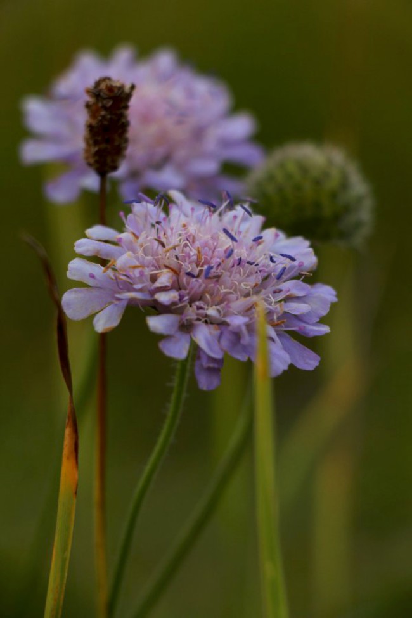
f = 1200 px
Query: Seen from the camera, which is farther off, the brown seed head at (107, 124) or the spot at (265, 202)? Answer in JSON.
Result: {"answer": "spot at (265, 202)"}
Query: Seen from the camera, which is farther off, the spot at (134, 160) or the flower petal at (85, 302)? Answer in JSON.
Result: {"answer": "spot at (134, 160)"}
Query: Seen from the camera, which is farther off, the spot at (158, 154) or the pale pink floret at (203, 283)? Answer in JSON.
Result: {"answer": "spot at (158, 154)"}
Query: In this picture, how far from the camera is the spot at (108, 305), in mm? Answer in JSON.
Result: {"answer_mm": 145}
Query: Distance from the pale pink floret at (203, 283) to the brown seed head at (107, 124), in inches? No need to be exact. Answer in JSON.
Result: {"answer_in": 1}
